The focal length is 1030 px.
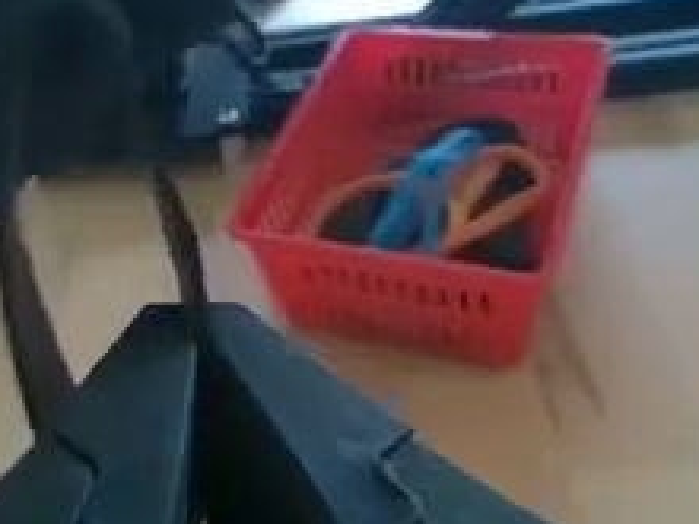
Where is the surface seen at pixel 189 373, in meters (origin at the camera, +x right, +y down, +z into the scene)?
(-0.014, 0.009, 0.087)

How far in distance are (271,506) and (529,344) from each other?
31.8cm

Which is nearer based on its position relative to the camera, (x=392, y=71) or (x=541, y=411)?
(x=541, y=411)

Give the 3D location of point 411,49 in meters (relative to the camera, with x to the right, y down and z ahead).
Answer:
(0.026, -0.096, 0.476)

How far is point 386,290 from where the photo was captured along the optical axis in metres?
0.382

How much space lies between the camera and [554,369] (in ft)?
1.308

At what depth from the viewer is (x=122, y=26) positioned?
0.582 feet

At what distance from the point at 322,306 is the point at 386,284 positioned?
0.033 meters

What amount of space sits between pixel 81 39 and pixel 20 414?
0.852 feet

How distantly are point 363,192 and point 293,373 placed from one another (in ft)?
1.151

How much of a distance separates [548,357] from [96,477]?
346 mm

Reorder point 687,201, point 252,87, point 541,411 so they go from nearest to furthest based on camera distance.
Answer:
point 541,411 → point 687,201 → point 252,87

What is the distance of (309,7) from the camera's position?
59.9 centimetres

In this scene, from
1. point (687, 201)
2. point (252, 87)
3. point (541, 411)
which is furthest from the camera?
point (252, 87)

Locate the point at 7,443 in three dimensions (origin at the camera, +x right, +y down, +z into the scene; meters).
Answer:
(-0.130, 0.070, 0.383)

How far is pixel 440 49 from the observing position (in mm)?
473

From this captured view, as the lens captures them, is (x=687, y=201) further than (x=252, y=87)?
No

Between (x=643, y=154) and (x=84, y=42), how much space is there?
1.185 ft

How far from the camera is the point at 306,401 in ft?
0.273

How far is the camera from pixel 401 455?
0.075m

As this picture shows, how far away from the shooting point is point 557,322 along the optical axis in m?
0.416

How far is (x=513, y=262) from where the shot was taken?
404 mm
